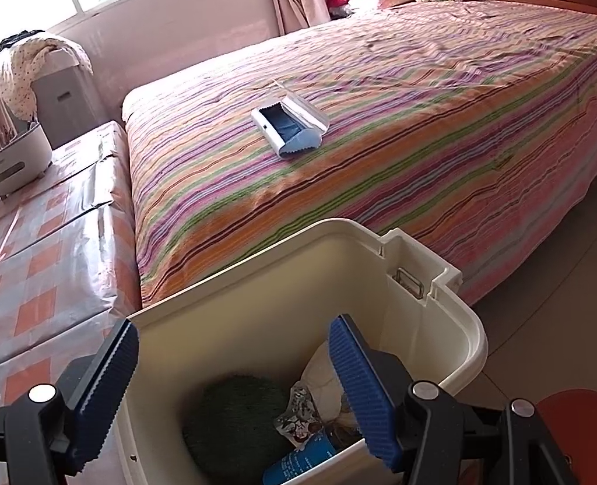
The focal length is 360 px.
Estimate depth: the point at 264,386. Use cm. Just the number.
29.9
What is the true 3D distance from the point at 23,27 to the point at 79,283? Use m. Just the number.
2.738
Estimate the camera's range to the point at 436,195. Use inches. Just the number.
17.4
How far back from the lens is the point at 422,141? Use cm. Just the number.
41.0
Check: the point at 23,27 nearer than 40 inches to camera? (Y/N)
N
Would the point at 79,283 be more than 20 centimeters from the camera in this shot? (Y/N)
Y
